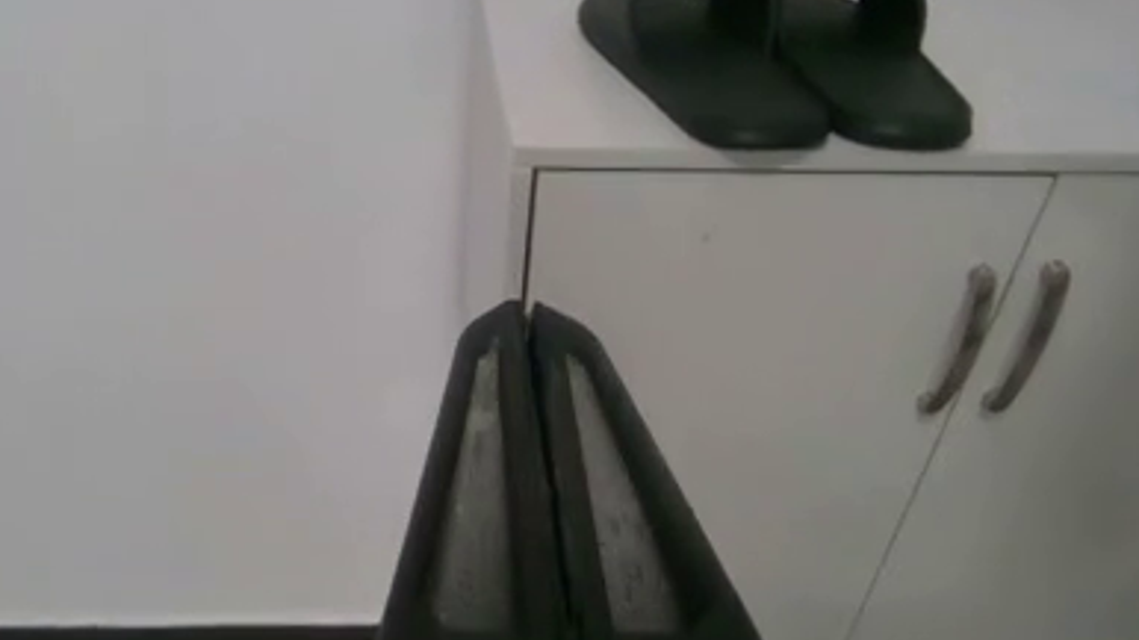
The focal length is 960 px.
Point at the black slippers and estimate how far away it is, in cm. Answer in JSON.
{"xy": [777, 51], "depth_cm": 44.4}
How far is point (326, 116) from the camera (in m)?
0.629
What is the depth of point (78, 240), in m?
0.671
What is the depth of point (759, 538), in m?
0.527
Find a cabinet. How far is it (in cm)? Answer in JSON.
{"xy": [777, 426], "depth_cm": 47.5}
